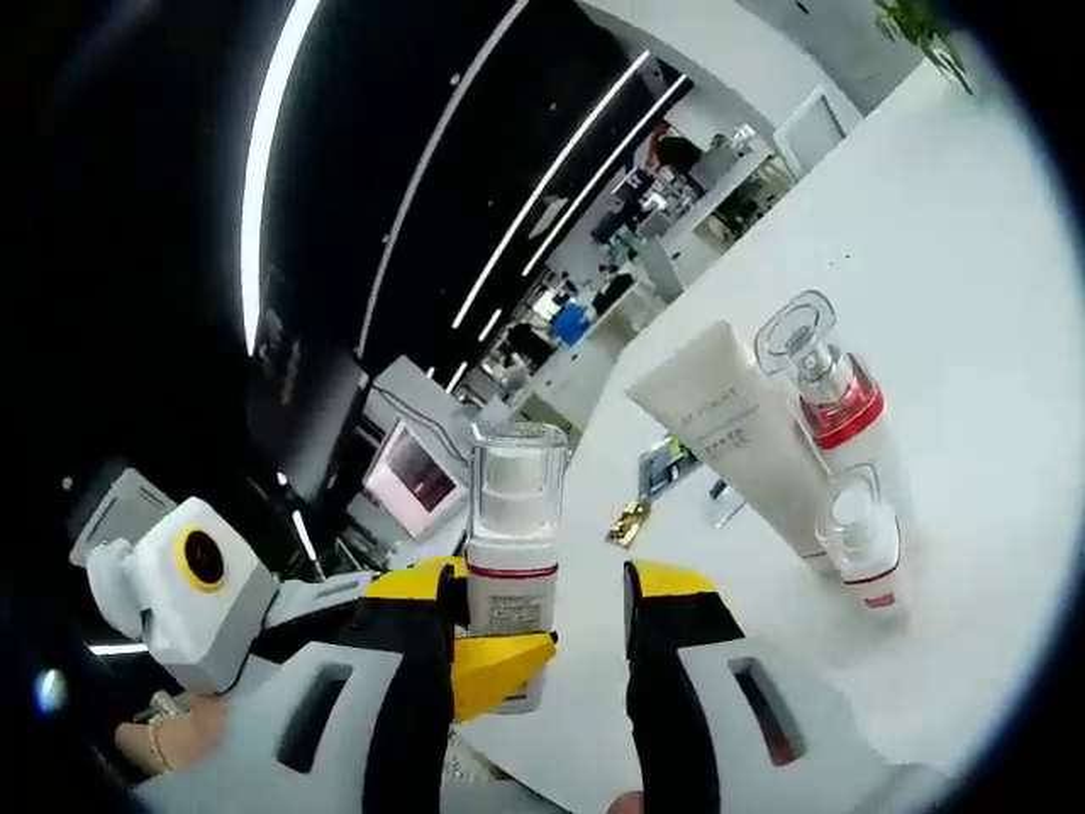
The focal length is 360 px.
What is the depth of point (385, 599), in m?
0.08
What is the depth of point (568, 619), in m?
0.39
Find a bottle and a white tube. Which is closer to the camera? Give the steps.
Bottle: pixel (517, 458), depth ~ 9.4 cm
White tube: pixel (709, 394), depth ~ 13.6 cm
Depths: 9.4 < 13.6
Answer: bottle
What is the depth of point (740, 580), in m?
0.23
